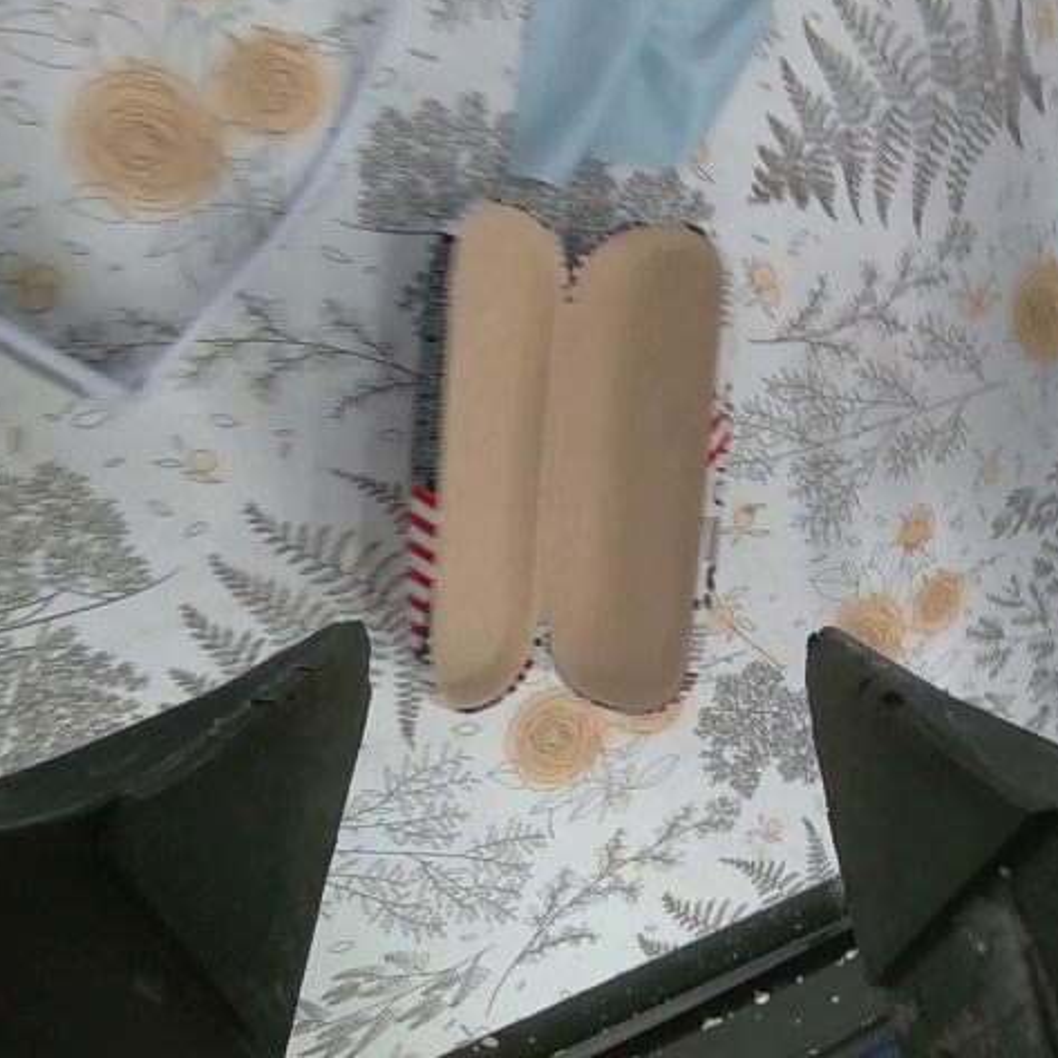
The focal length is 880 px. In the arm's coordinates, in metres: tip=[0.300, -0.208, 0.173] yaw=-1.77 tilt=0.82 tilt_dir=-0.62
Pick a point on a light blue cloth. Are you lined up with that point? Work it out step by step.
Light blue cloth: at (631, 68)
Going straight down, the gripper lands at: (395, 524)
Error right in the picture: about 0.083 m
Error up in the picture: about 0.156 m
Picture right, in the arm's axes = (cos(yaw), sin(yaw)) = (cos(-1.77), sin(-1.77)) = (-0.198, -0.980)
Picture up, in the arm's axes = (-sin(yaw), cos(yaw)) = (0.980, -0.198)
Move = error right * picture right + error up * picture up = 0.083 * (-0.198, -0.980) + 0.156 * (0.980, -0.198) = (0.136, -0.112) m
New position = tip + move = (0.300, -0.208) + (0.136, -0.112) = (0.436, -0.320) m
Distance to move = sqrt(0.136^2 + (-0.112)^2) = 0.176 m
Lined up (within 0.02 m)? 0.176 >= 0.02, so no
